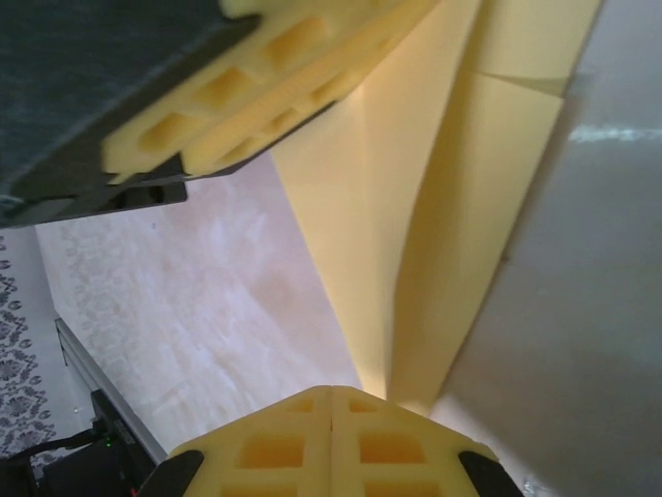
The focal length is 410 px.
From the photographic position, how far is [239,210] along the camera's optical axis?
0.148 meters

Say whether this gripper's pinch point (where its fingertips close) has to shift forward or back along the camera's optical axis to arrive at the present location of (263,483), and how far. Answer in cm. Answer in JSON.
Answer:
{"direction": "back", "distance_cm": 3.6}

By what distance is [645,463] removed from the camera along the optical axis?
0.069 m

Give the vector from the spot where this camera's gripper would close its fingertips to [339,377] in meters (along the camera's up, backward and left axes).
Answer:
(-0.003, -0.033, -0.002)

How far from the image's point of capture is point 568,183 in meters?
0.069

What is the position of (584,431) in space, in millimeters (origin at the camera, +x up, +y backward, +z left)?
(-34, -76, -48)

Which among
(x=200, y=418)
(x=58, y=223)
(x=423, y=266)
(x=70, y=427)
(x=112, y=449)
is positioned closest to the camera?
(x=423, y=266)

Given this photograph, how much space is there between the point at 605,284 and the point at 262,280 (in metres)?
0.106

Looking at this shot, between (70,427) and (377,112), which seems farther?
(70,427)

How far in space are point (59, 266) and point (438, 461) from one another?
503mm

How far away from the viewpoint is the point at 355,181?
10.4 centimetres

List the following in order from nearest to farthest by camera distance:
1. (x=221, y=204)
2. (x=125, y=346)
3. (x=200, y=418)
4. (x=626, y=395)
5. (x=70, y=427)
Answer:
(x=626, y=395), (x=221, y=204), (x=200, y=418), (x=125, y=346), (x=70, y=427)

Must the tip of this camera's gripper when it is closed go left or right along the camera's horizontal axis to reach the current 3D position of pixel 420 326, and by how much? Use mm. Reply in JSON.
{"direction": "right", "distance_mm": 21}

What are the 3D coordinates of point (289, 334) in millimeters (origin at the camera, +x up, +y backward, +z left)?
(-28, -142, 15)

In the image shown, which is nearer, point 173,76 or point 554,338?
point 173,76

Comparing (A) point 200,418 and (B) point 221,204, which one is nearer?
(B) point 221,204

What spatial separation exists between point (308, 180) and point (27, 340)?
0.619 metres

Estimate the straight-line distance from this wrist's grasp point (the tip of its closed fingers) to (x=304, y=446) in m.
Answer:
0.027

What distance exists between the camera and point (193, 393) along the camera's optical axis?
22.4 centimetres

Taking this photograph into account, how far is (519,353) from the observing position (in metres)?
0.082

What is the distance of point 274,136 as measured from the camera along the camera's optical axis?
96 mm

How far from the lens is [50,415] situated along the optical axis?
595mm

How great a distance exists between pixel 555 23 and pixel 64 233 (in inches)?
17.31

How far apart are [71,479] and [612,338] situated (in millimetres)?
415

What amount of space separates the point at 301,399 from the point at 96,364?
1.382ft

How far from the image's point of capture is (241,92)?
6.2cm

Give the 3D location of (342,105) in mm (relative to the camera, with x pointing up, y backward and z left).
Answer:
(37, -101, -3)
